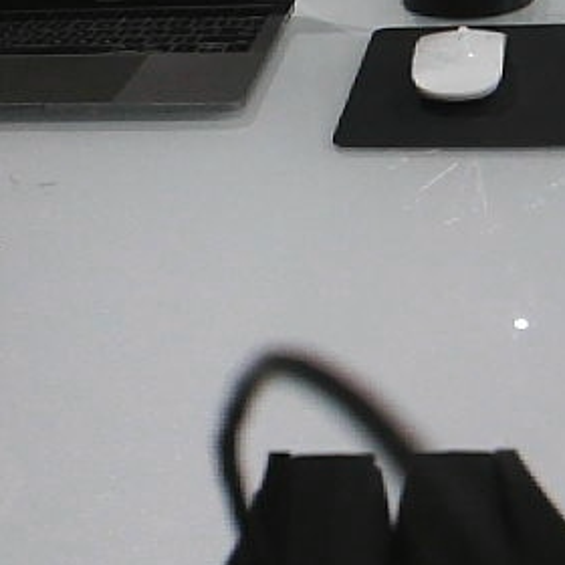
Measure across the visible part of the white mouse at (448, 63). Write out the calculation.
Actual size ≈ 5.6 cm
Endpoints: (412, 63), (501, 63)
Size in pixels = 501 - 412 = 89 px
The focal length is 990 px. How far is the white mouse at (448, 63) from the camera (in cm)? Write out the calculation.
Distance = focal length * actual size / size in pixels = 990 * 5.6 / 89 = 62.3 cm
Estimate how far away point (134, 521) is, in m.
0.337
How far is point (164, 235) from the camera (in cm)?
50.3
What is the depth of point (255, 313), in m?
0.439
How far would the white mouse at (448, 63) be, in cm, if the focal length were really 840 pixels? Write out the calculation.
Distance = focal length * actual size / size in pixels = 840 * 5.6 / 89 = 52.9 cm
